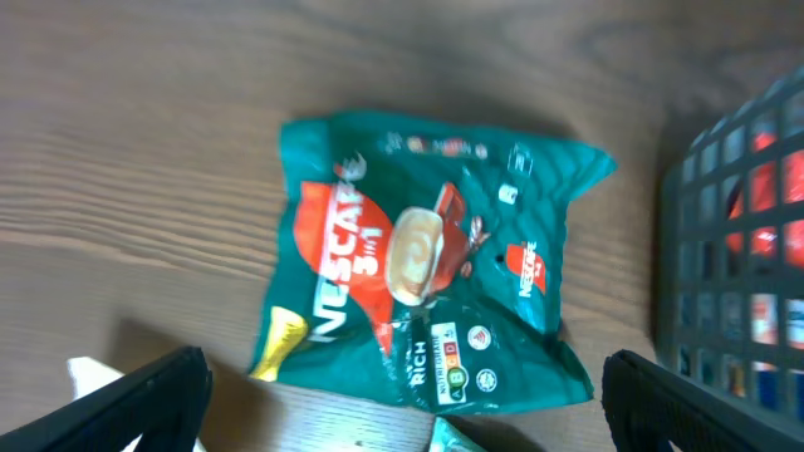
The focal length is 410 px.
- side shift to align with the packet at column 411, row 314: 0.2 in to the right
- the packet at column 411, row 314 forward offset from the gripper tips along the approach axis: 4.8 in
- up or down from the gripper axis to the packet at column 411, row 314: down
